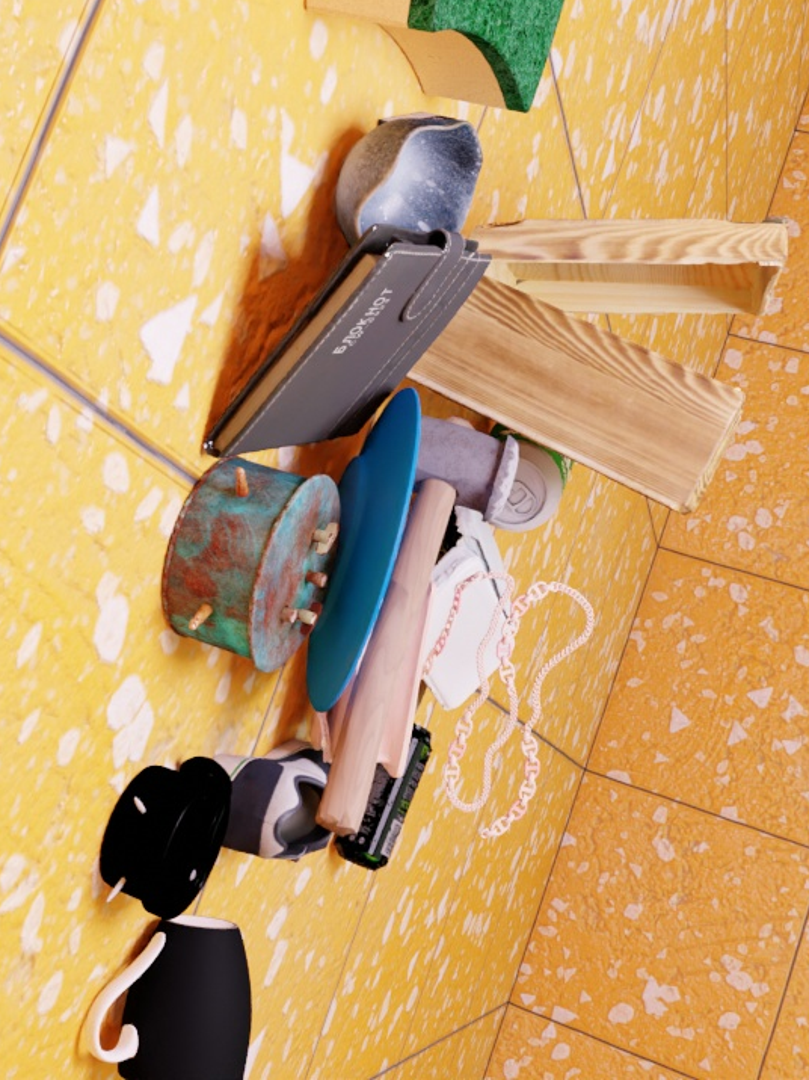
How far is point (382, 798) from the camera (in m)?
1.259
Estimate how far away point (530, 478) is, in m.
1.270
